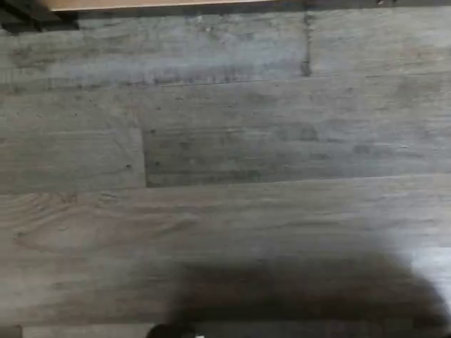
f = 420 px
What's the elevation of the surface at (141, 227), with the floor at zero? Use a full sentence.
The surface at (141, 227) is 0.0 centimetres above the floor.

